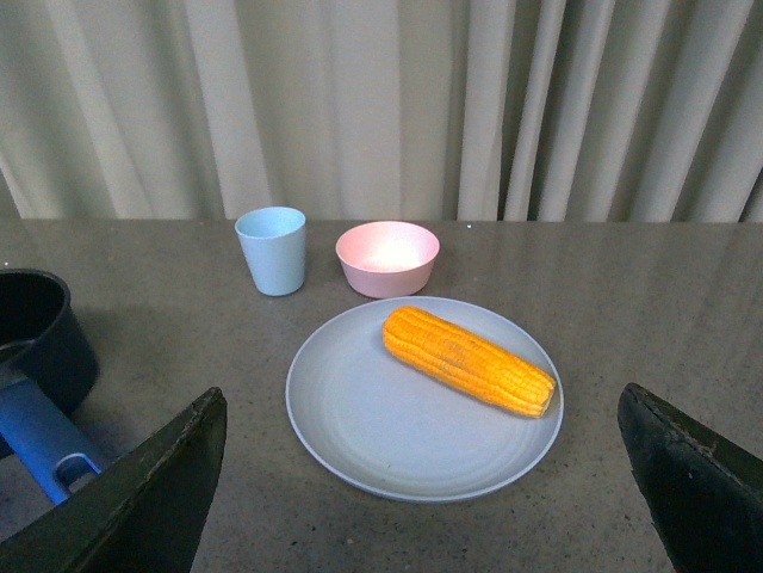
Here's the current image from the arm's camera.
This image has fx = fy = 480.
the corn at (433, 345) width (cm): 5
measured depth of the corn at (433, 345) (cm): 40
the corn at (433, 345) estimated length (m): 0.15
